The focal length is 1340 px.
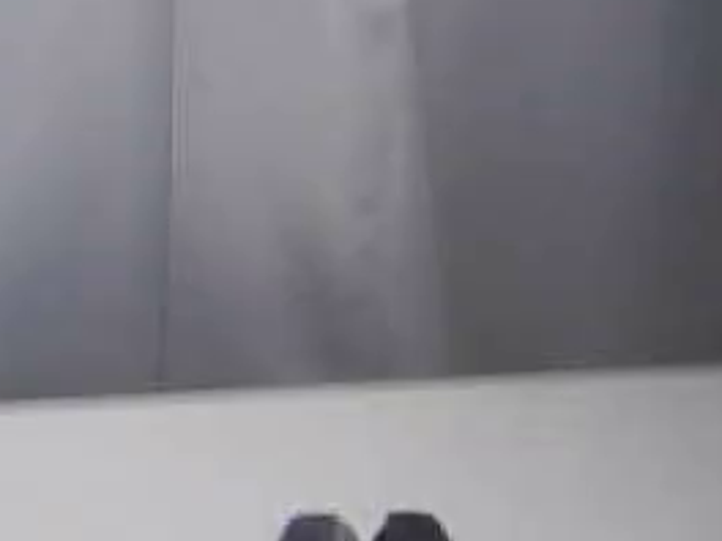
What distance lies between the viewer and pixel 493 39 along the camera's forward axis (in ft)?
2.752

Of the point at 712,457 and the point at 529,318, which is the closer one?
the point at 712,457

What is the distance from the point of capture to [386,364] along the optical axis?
89.2cm

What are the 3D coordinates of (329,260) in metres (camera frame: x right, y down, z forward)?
(-0.020, -0.006, 0.865)

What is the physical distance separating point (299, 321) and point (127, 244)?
122 millimetres

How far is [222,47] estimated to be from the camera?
0.818 m

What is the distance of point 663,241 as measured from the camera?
88.7 cm

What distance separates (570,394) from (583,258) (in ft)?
0.672

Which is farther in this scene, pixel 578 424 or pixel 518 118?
pixel 518 118

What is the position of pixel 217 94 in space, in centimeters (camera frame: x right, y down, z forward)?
(-8.8, -10.8, 82.7)

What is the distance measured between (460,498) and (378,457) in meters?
0.053

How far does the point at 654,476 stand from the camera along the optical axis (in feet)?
2.017

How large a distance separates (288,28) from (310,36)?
0.014 meters

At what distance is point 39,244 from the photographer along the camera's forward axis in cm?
84.9

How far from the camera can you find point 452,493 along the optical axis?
60.0cm

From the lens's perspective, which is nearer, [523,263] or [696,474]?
[696,474]

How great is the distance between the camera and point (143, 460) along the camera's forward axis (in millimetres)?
631

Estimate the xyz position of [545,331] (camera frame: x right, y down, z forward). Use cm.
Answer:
(12.3, 4.1, 90.0)

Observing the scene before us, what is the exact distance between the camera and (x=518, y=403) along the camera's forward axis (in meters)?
0.691

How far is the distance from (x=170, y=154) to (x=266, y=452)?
0.863 feet

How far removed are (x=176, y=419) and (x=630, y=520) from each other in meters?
0.231
